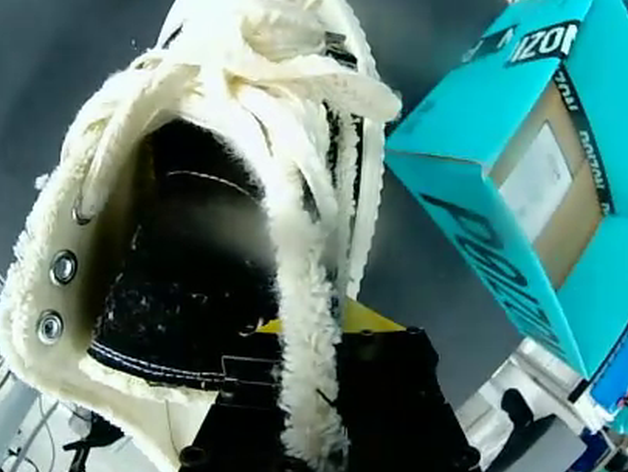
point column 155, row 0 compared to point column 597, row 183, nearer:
Point column 155, row 0
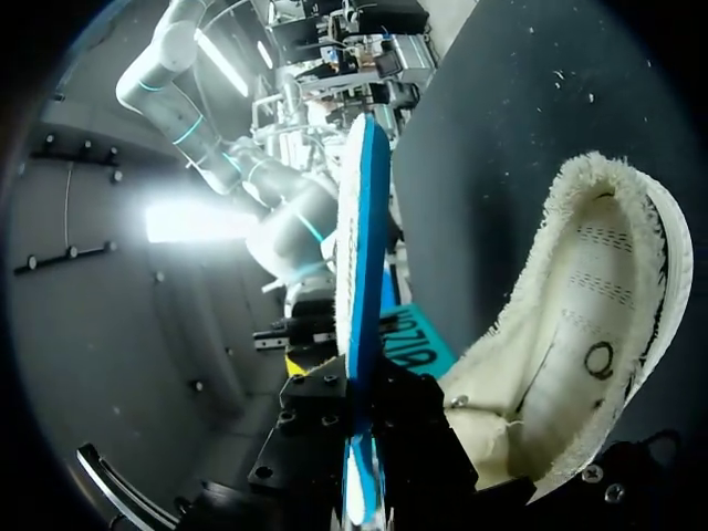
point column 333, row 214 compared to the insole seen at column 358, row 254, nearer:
The insole seen at column 358, row 254
